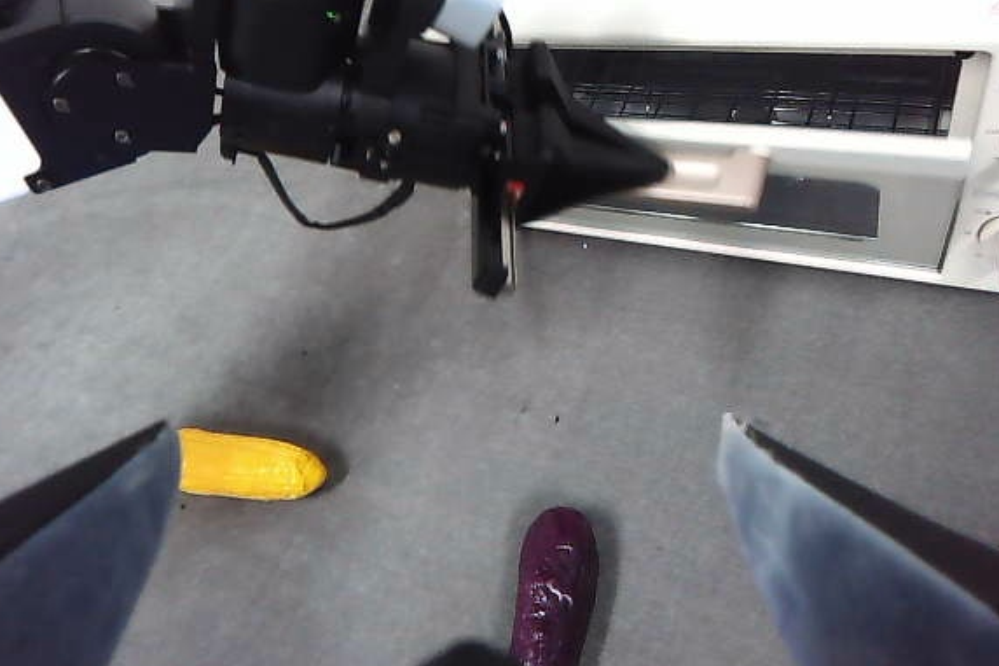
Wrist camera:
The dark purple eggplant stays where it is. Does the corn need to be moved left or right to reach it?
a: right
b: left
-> a
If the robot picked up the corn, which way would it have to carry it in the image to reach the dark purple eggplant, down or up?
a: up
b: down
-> b
